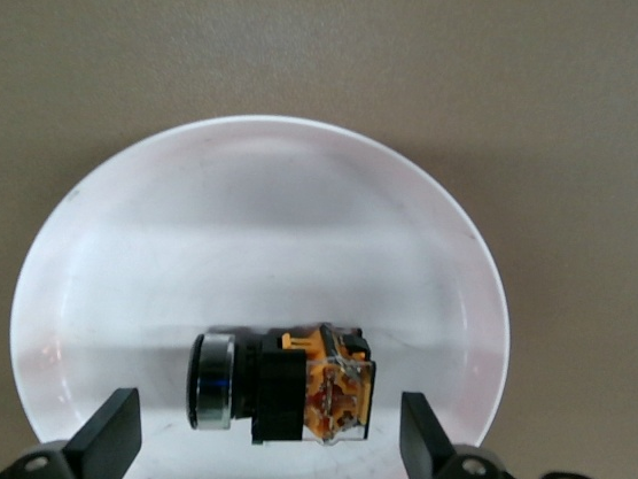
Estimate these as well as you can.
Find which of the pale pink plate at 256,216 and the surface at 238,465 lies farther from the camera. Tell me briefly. The surface at 238,465, it's more distant.
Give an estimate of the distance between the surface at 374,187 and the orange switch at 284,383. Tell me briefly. It's about 7.8 cm.
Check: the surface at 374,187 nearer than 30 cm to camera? Yes
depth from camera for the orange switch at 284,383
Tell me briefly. Estimated at 15.6 cm.
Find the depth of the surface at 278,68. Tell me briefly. 15.7 cm from the camera.
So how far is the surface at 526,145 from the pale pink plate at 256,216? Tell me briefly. Roughly 10.6 cm.
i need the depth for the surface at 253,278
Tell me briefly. Close to 17.5 cm.
